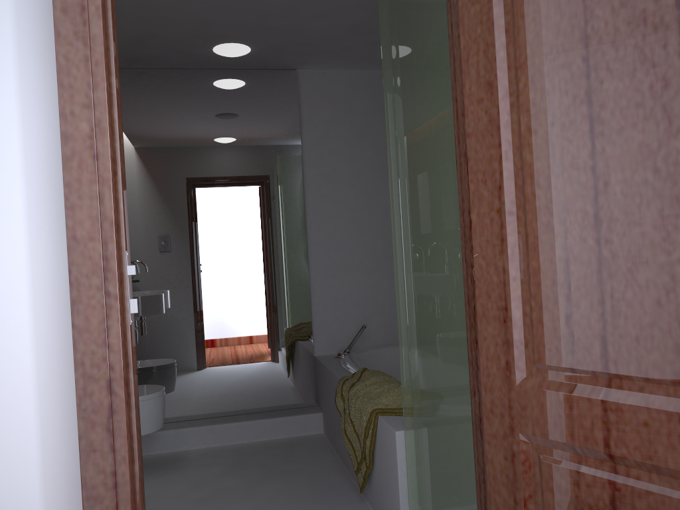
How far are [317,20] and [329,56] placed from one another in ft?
1.84

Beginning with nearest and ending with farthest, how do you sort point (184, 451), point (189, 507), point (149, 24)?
point (189, 507), point (149, 24), point (184, 451)

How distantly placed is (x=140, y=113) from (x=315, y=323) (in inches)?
67.2

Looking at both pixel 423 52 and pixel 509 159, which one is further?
pixel 423 52

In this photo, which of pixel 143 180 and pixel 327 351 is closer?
pixel 143 180

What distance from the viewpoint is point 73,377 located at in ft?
3.52

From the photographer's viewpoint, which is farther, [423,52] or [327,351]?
[327,351]

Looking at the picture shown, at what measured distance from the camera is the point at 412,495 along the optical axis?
2.10m

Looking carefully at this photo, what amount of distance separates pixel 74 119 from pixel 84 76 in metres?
0.08

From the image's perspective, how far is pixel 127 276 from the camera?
1.09m

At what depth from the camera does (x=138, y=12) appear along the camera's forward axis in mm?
2837

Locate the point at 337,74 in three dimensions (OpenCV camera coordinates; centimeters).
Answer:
(-2, -119, 390)

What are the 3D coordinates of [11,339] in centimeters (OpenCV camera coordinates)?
(-59, 15, 105)

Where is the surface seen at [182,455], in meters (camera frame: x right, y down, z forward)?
(-0.91, 1.16, 3.40)

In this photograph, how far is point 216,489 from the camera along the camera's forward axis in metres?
2.86

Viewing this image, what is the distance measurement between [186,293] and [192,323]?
0.19 m

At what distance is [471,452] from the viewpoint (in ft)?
5.30

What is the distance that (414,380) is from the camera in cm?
206

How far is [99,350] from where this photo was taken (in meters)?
1.04

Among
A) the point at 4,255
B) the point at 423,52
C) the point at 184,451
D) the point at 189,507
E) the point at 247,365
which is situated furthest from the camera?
the point at 247,365

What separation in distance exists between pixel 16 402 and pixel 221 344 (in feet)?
8.75

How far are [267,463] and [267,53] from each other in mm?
2349

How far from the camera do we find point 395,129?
2103mm
